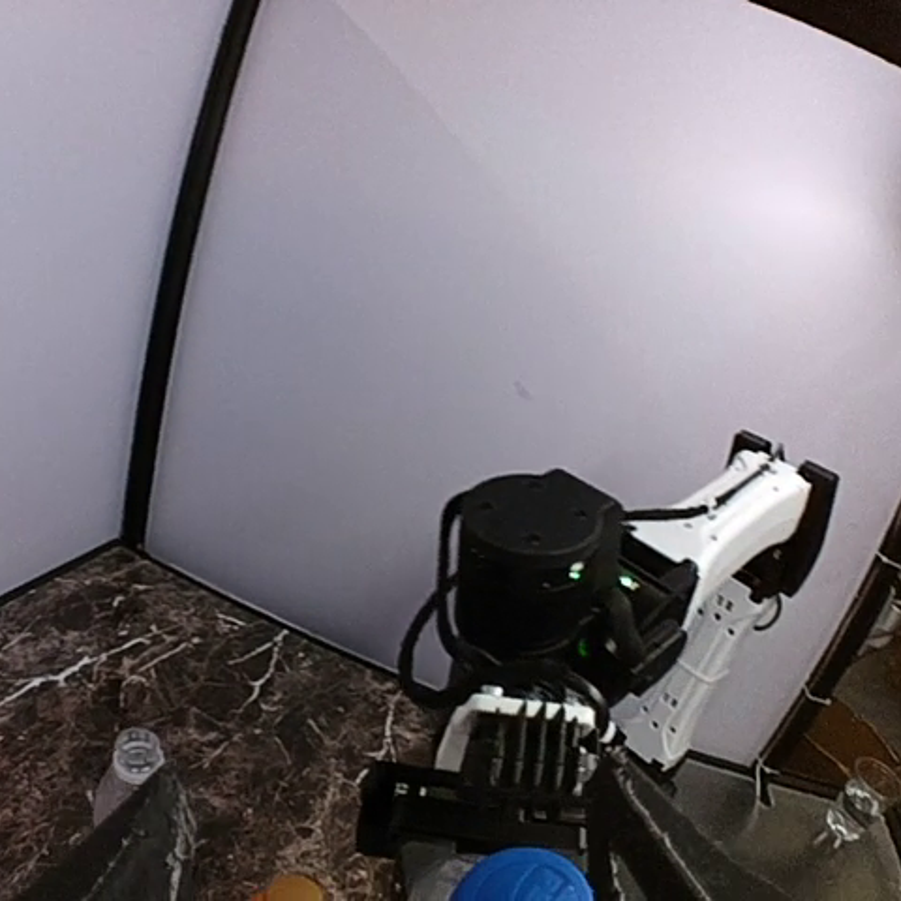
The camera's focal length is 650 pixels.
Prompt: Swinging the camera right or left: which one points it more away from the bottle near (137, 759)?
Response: Right.

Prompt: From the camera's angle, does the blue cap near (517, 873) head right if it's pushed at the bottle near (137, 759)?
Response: No.

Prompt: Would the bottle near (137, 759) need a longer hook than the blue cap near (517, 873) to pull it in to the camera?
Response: Yes.

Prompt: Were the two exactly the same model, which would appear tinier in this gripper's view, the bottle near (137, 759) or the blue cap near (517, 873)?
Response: The bottle.

